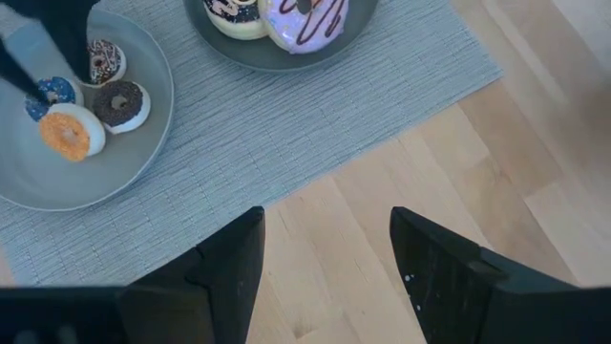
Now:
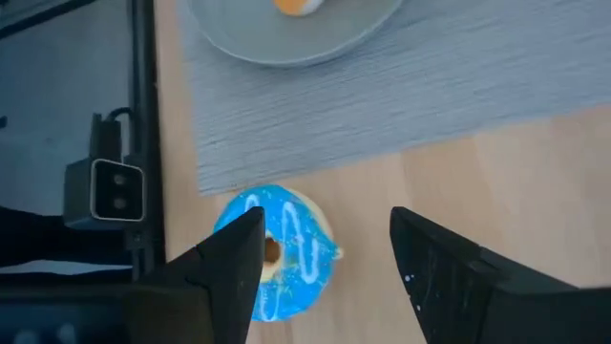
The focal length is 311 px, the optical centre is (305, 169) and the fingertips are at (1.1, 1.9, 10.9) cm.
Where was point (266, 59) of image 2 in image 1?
[82, 204]
